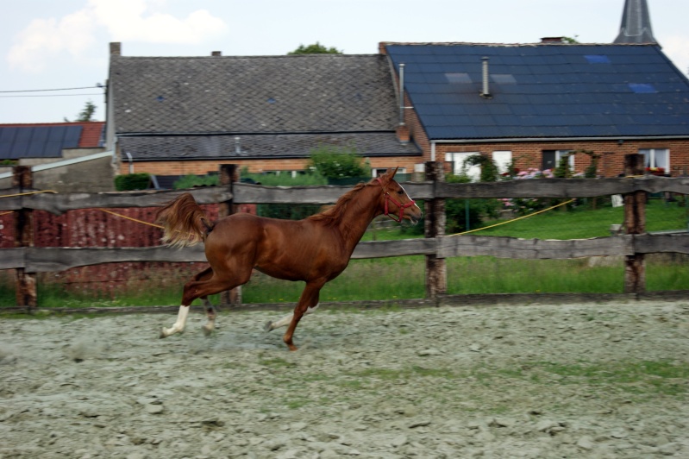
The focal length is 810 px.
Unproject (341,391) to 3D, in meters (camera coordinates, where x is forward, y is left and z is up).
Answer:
(6.40, 0.03, -1.28)

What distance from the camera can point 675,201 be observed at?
54.1 feet

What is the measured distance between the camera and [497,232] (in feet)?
60.9

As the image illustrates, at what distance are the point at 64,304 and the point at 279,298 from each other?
8.81ft

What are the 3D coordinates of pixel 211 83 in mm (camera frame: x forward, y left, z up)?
(36000, 5896, 6489)

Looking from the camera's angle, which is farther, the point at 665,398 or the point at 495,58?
the point at 495,58

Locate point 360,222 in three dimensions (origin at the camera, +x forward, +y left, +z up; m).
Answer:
(8.35, -0.17, 0.08)

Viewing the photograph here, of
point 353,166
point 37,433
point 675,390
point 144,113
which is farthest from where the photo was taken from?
point 144,113

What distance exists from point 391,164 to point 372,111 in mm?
3725

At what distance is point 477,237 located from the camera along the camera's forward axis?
10.2 m

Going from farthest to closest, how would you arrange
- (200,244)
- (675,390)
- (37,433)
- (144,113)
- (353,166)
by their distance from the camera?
(144,113), (353,166), (200,244), (675,390), (37,433)

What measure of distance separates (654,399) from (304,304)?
337cm

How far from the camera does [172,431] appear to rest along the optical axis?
5.36m

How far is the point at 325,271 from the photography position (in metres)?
8.08

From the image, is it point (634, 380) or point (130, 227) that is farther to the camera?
point (130, 227)

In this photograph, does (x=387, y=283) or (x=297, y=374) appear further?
(x=387, y=283)

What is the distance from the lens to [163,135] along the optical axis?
32.7 meters

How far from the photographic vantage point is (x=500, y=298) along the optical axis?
10.3m

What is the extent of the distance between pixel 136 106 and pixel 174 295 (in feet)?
81.9

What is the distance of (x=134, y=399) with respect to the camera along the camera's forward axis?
19.7 ft

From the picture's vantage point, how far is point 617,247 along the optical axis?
10.4 metres

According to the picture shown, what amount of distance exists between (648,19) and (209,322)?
4384 centimetres

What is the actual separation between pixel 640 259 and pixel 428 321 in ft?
10.8
